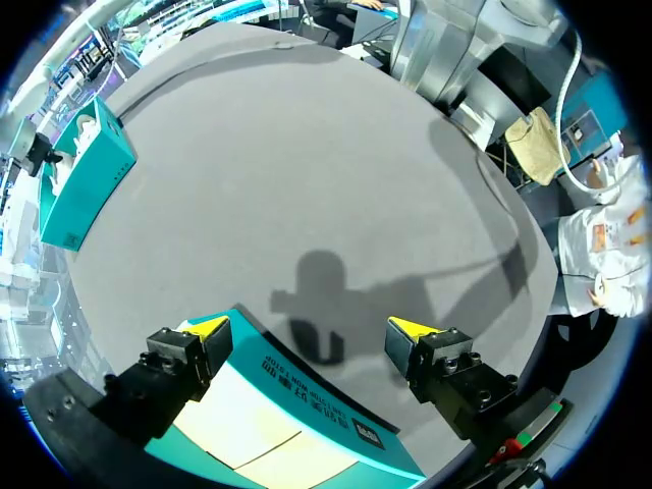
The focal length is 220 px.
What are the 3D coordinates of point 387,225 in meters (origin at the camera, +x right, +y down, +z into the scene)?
(0.109, -0.029, 0.332)

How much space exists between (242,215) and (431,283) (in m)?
0.324

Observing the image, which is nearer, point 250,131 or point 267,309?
point 267,309

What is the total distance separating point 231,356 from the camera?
0.553ft

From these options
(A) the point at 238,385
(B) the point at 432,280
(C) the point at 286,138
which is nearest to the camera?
(A) the point at 238,385

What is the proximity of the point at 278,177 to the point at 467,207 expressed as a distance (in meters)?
0.360

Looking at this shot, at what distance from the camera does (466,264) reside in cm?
32.6

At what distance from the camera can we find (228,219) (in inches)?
12.64

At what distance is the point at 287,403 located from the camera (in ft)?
0.536

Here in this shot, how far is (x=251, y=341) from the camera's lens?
235 millimetres

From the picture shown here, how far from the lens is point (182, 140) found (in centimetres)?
34.9

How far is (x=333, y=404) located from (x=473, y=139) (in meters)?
0.993

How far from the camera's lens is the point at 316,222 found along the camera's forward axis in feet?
1.073

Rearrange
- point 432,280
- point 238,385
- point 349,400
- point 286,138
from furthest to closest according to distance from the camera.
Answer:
point 286,138, point 432,280, point 349,400, point 238,385

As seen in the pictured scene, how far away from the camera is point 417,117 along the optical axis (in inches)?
15.23

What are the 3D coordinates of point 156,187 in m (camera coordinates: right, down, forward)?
(-0.321, -0.111, 0.325)

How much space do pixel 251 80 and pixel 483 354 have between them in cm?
78.9

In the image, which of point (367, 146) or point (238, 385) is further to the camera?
point (367, 146)

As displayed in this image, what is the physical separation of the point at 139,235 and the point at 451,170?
632 mm

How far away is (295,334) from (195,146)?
39.4cm

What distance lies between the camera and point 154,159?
0.338 metres

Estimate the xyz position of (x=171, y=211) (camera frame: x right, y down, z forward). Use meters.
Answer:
(-0.265, -0.059, 0.318)

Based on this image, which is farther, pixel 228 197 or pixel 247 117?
pixel 247 117
